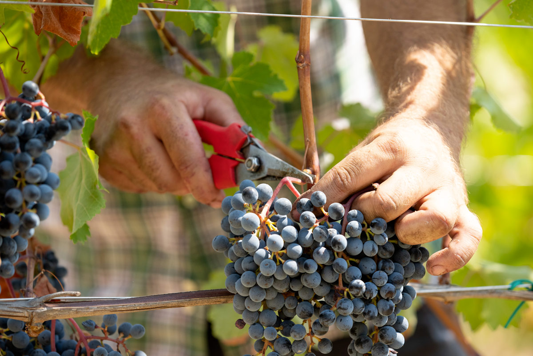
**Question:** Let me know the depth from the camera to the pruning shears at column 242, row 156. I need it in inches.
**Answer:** 22.2 inches

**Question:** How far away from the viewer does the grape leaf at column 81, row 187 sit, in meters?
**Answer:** 0.520 meters

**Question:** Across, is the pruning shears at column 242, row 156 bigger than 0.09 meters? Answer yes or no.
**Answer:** No

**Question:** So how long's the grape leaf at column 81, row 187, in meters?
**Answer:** 0.097 meters

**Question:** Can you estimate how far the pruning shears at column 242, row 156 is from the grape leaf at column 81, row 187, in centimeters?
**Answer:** 12.8 centimeters

